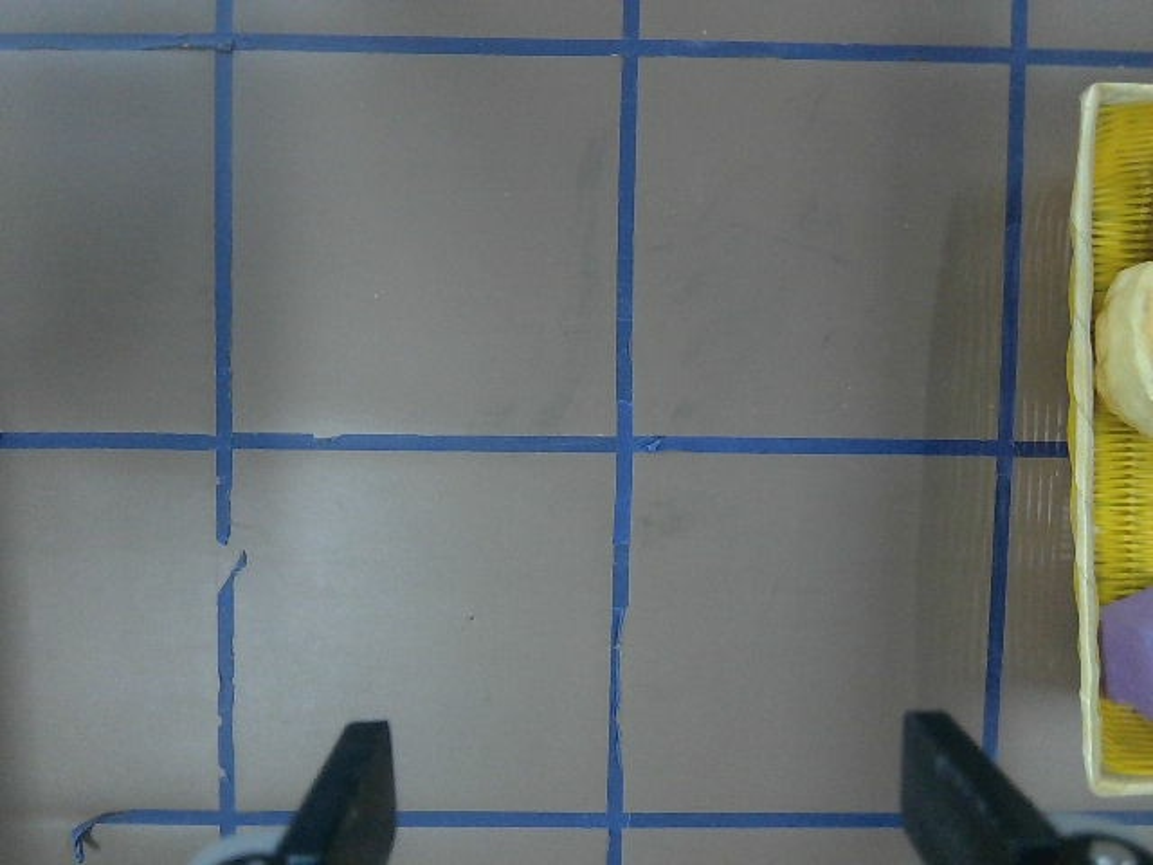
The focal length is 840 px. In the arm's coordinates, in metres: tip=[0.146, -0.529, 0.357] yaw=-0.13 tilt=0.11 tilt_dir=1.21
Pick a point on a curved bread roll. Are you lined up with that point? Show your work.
Curved bread roll: at (1123, 341)
Going straight down, the gripper lands at: (591, 532)
Offset right in the image ~ 0.300 m
Offset up in the image ~ 0.107 m
Image right, in the arm's axes = (cos(yaw), sin(yaw)) = (cos(-0.13), sin(-0.13)) = (0.992, -0.130)
Image up, in the arm's axes = (-sin(yaw), cos(yaw)) = (0.130, 0.992)
Move = offset right * image right + offset up * image up = 0.300 * (0.992, -0.130) + 0.107 * (0.130, 0.992) = (0.312, 0.067) m
Target = tip + move = (0.146, -0.529) + (0.312, 0.067) = (0.458, -0.462) m
Length of the move = sqrt(0.312**2 + 0.067**2) = 0.319 m
Lined up (within 0.02 m)? 0.319 >= 0.02, so no
